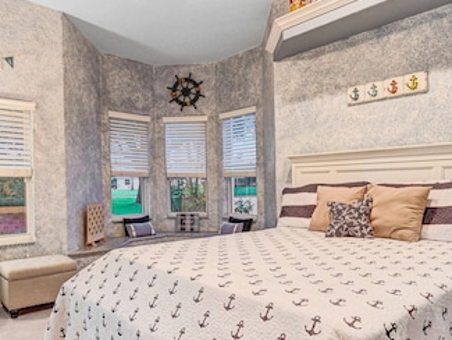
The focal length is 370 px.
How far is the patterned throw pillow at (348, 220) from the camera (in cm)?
246.5
